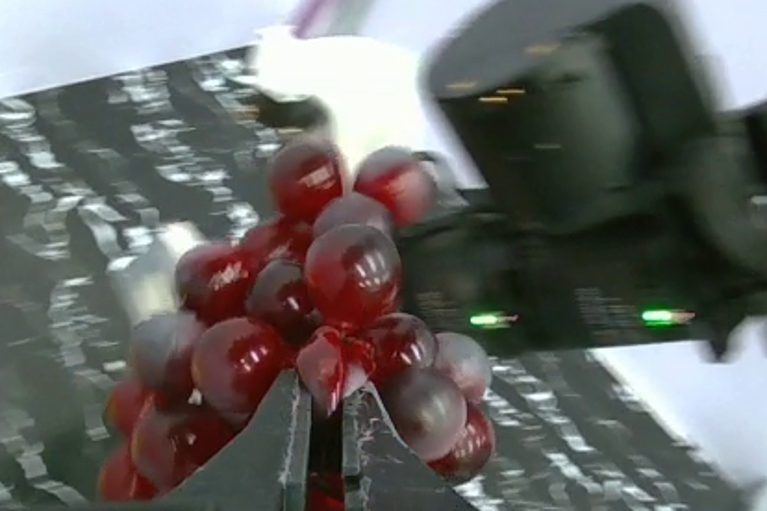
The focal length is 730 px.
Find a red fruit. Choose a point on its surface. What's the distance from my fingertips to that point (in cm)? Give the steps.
Where the fingertips would meet: at (330, 400), depth: about 14.9 cm
Red fruit: at (351, 263), depth: about 15.0 cm
Ahead = object depth - fingertip depth = 15.0 - 14.9 = 0.1 cm
Right of the fingertips: about 0.4 cm
Down from the fingertips: about -2.8 cm
Straight-line distance = sqrt(ahead^2 + right^2 + down^2) = sqrt(0.1^2 + 0.4^2 + (-2.8)^2) = 2.8 cm
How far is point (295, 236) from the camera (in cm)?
18.3
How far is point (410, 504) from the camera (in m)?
0.082
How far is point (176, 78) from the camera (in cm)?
75.7
